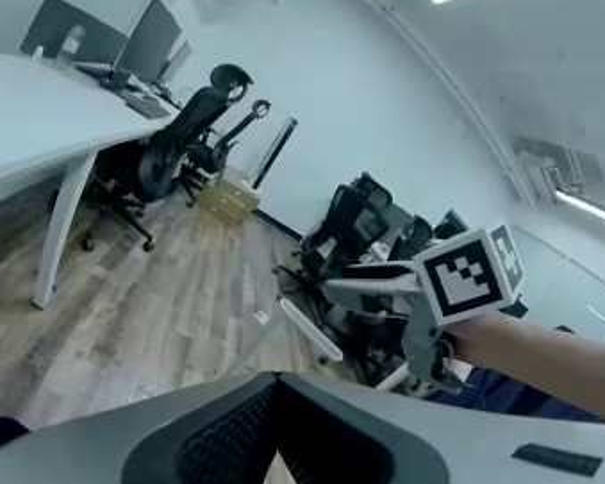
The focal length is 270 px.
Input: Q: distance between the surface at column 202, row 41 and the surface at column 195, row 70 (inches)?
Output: 12.7 in
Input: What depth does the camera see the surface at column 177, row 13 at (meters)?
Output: 1.585 m
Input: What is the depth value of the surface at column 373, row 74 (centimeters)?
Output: 283.5 cm
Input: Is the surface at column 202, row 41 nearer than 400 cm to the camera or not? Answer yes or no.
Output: yes
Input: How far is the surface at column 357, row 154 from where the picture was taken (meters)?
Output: 3.253 m
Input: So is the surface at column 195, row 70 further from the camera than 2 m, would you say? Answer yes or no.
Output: yes
